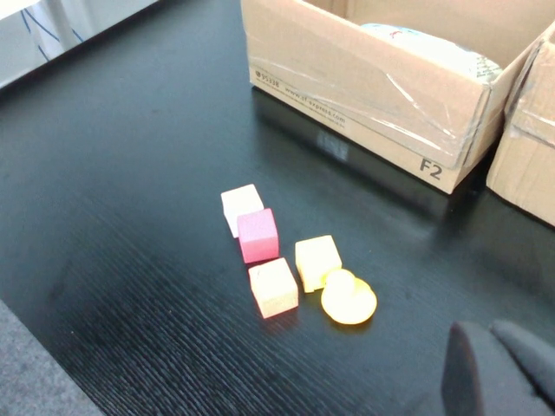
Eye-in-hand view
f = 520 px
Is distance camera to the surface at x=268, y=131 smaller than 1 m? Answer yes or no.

Yes.

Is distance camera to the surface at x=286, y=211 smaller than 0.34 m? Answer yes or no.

No.

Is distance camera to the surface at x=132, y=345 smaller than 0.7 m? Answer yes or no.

Yes.

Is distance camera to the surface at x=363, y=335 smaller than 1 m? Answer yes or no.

Yes.

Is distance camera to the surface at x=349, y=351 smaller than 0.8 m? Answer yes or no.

Yes.

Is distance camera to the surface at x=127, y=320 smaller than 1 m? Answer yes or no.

Yes.

